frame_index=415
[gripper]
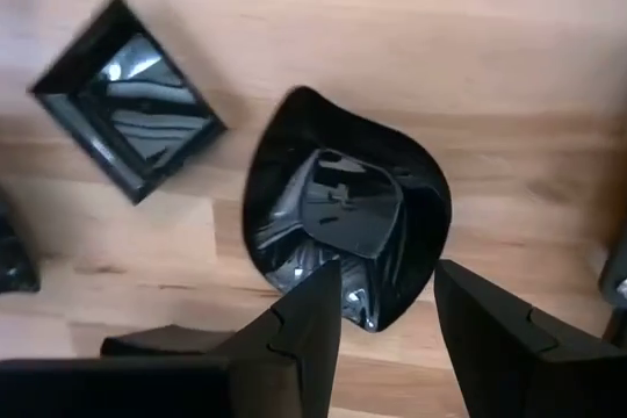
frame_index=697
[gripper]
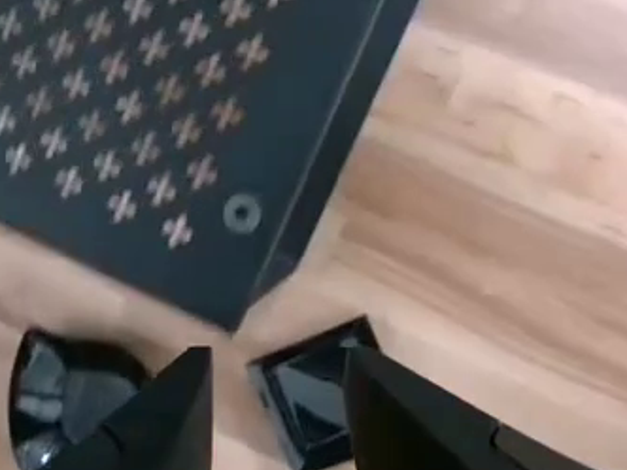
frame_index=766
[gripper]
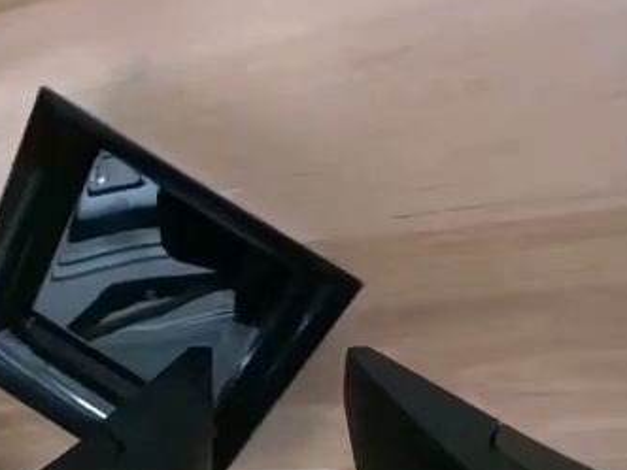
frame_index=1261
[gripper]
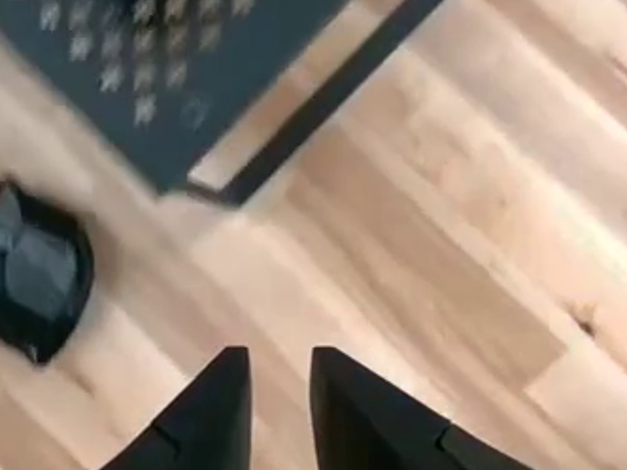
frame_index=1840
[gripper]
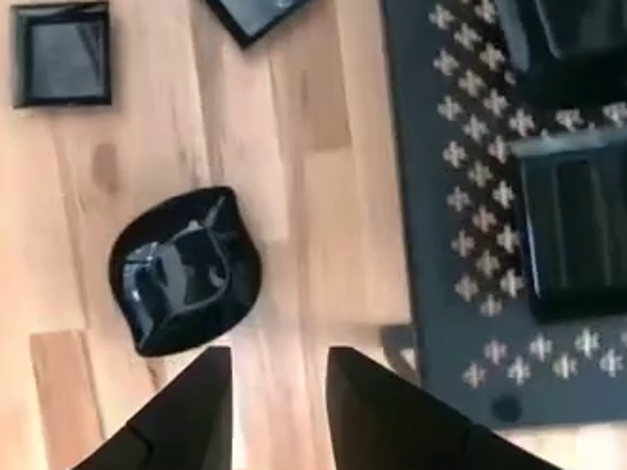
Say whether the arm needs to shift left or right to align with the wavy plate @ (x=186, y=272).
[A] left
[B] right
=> [A]
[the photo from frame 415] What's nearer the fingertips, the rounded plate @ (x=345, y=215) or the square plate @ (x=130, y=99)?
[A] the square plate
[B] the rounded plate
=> [B]
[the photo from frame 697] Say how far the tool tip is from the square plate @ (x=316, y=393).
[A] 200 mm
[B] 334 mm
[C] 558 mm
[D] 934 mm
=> [A]
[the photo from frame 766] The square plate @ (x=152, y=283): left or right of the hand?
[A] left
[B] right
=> [A]
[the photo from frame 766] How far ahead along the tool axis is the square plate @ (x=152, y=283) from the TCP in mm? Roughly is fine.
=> 21 mm
